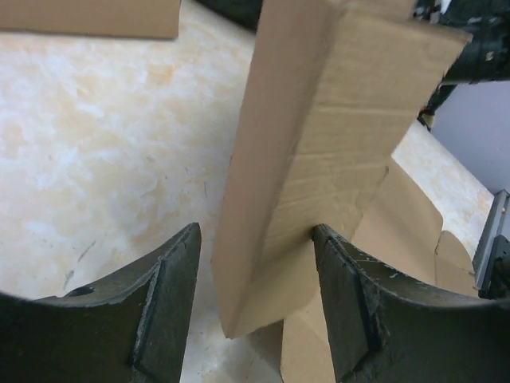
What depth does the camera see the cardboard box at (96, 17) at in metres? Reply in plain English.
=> Maybe 0.35 m.
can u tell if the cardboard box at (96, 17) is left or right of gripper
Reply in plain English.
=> Hmm, left.
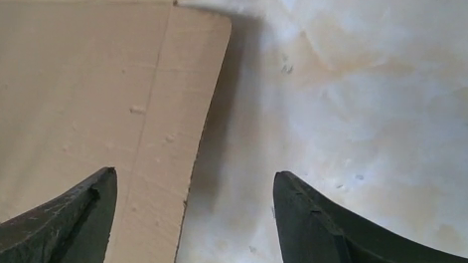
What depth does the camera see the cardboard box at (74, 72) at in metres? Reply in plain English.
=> Maybe 0.28 m.
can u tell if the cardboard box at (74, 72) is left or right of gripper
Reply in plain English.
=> Hmm, left.
